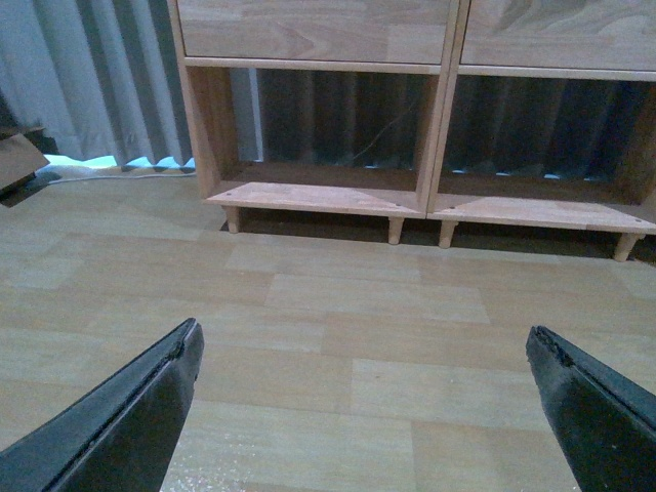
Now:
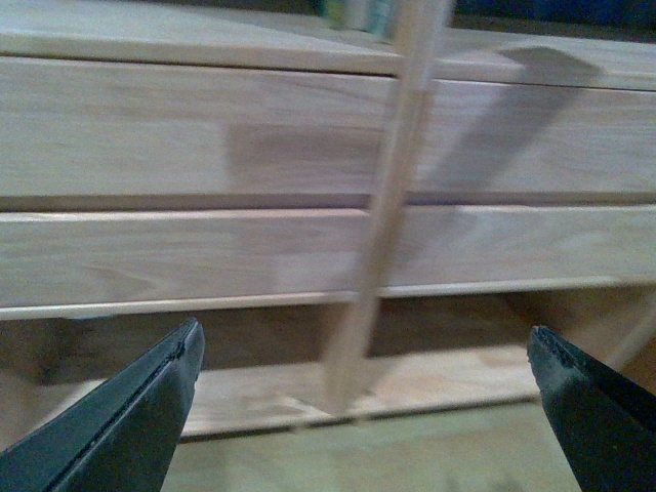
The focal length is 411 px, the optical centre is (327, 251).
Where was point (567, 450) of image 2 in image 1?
on the gripper
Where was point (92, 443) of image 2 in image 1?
on the gripper
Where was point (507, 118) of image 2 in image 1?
out of view
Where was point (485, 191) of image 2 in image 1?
out of view
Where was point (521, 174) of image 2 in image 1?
out of view
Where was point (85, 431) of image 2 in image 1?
on the gripper
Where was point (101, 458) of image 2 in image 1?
on the gripper
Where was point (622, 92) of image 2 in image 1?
out of view
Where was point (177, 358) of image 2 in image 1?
on the gripper
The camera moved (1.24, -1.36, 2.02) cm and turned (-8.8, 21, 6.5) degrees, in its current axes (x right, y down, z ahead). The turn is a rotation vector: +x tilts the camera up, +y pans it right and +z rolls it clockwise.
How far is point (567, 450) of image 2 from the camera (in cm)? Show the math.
Match in image 1: it moves with the camera, so can't triangulate
Depth by eye: about 8.8 cm
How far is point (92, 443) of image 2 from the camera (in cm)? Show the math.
Match in image 1: it moves with the camera, so can't triangulate
Depth by eye: about 6.2 cm
